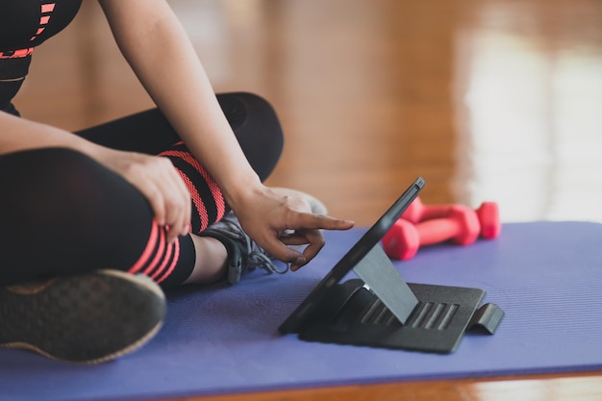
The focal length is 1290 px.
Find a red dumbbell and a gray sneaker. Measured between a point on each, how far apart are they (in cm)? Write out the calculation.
Red dumbbell: pixel (444, 210), depth: about 190.7 cm
Gray sneaker: pixel (246, 245), depth: about 173.8 cm
Difference across the image: about 28.9 cm
Depth difference = 190.7 - 173.8 = 16.9 cm
Distance = sqrt(difference across the image^2 + depth difference^2) = sqrt(28.9^2 + 16.9^2) = 33.5 cm
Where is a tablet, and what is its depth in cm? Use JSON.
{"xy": [351, 258], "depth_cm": 150.0}
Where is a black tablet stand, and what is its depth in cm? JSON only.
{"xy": [398, 311], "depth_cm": 156.2}
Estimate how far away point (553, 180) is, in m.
2.17
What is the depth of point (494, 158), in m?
2.32
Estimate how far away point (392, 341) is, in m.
1.53
